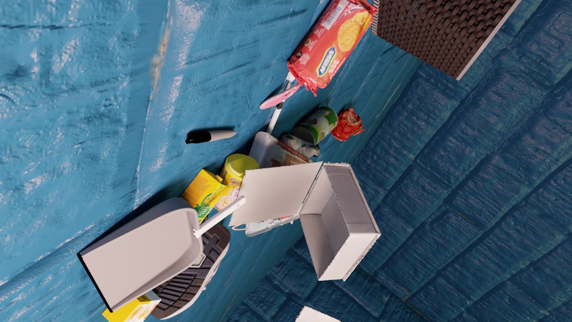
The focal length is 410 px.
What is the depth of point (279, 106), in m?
0.783
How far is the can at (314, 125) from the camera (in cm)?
104.2
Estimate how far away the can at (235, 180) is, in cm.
77.0
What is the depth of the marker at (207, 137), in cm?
61.8
